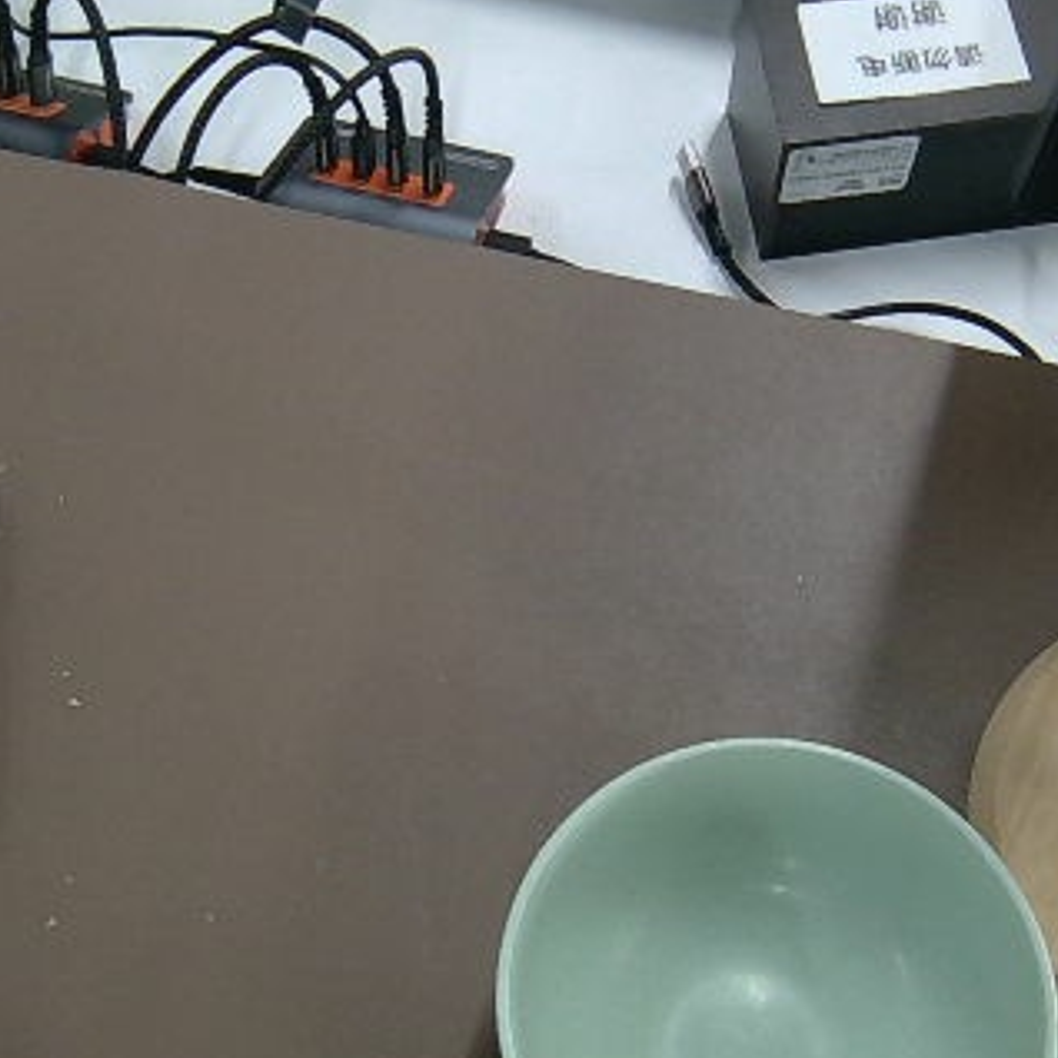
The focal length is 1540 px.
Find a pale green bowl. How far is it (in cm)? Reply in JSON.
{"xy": [783, 1003], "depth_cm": 41.4}
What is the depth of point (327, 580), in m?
0.479
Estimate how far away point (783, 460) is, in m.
0.486
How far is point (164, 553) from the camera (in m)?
0.485
